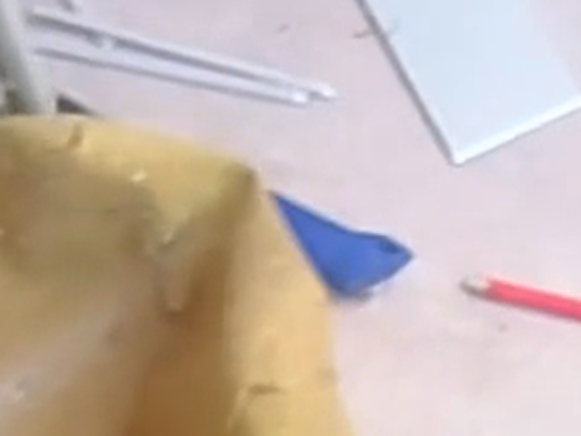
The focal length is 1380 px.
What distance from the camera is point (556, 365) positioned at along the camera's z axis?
2.450 ft

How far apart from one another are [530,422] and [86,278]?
0.25m

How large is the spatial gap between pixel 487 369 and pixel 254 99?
213 mm

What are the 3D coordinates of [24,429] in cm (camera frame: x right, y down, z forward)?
(-11.8, 9.5, 64.5)

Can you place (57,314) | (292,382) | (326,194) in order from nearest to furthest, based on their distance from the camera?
(292,382) < (57,314) < (326,194)

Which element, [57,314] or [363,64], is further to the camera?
[363,64]

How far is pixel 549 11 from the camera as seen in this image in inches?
32.76

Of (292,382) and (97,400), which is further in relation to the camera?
(97,400)

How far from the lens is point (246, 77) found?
831 mm

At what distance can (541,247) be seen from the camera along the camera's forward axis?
0.77 m

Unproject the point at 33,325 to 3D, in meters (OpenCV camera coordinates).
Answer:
(-0.115, 0.048, 0.648)

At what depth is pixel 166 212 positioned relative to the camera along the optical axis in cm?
61.6

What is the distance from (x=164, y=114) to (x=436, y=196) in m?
0.17

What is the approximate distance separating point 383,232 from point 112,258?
193mm

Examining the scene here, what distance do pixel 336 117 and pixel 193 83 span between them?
88mm

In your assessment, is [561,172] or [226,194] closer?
[226,194]

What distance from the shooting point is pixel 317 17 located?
84.7cm

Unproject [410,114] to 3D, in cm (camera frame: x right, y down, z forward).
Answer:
(7.1, -6.1, 80.9)

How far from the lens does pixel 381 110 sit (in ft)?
2.67

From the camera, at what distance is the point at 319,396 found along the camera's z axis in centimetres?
59.6

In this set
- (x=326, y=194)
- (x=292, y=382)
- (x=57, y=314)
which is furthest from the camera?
(x=326, y=194)

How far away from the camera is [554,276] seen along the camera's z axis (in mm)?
763

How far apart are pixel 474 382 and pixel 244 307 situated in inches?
7.87
